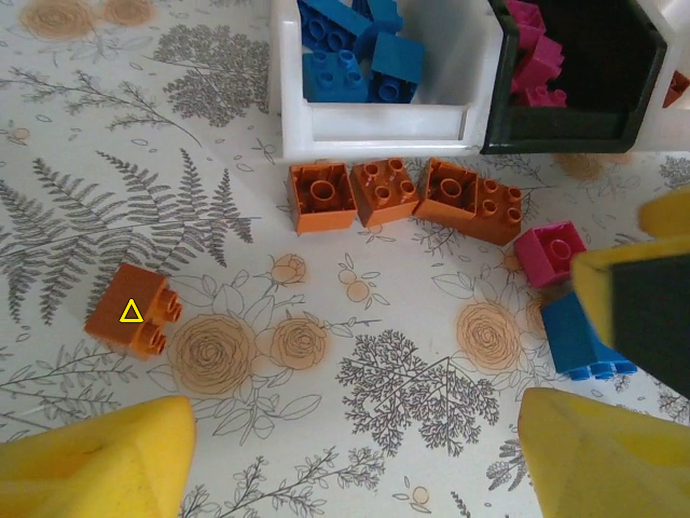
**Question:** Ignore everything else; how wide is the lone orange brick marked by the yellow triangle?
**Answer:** 3.1 cm.

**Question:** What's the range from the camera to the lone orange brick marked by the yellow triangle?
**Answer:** 16.8 cm.

